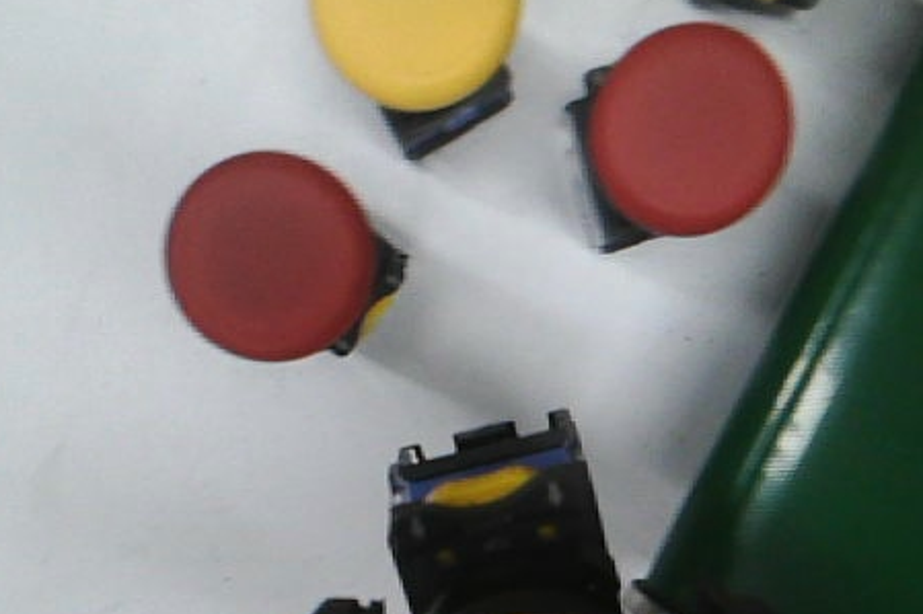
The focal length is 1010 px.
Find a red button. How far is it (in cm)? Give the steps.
Position in the image: (270, 239)
Edges: (195, 182), (345, 331)
Span in pixels = sqrt((345 - 195)^2 + (331 - 182)^2) = 211 px
Physical span ≈ 3.8 cm
Depth = focal length * physical span / span in pixels = 1010 * 3.8 / 211 = 18.2 cm
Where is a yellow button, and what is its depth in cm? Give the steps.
Position in the image: (416, 48)
Edges: (327, 49), (508, 49)
Span in pixels = 508 - 327 = 181 px
Physical span ≈ 3.3 cm
Depth = focal length * physical span / span in pixels = 1010 * 3.3 / 181 = 18.4 cm
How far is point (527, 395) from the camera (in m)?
0.269
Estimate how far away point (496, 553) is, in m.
0.143
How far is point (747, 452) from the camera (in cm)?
20.7
